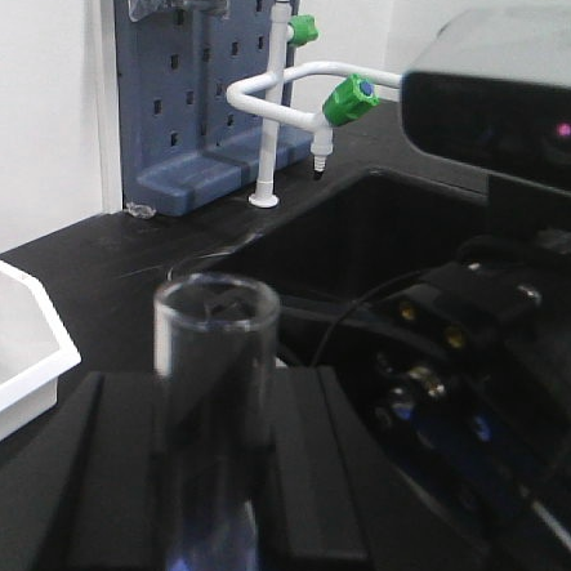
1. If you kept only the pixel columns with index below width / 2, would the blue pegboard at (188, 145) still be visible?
yes
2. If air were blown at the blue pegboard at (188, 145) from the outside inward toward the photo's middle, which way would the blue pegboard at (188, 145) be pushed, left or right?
right
